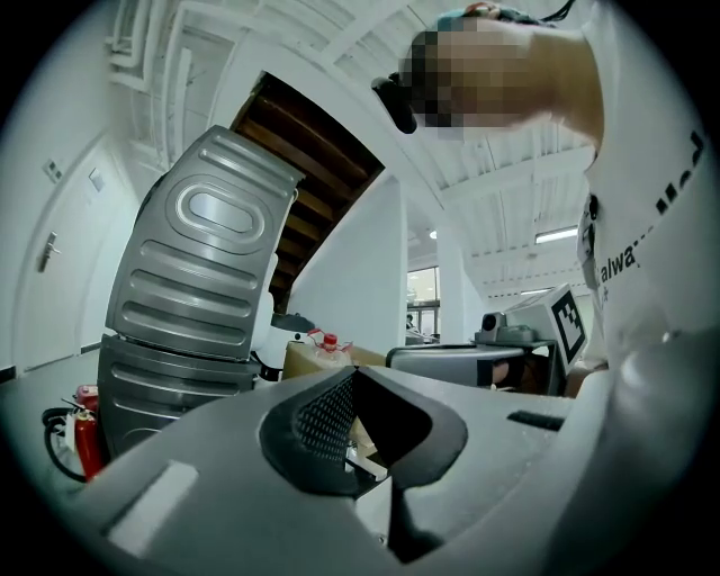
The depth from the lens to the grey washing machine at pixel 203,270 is 0.41m.
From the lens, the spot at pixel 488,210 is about 1.69m away.
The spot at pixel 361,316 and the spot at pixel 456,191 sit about 1.57m from each other.
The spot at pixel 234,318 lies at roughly 0.46m from the camera.
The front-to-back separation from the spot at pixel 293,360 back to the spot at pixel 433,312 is 5.53m.
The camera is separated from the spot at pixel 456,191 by 1.47m.
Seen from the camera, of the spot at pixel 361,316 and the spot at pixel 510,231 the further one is the spot at pixel 510,231.
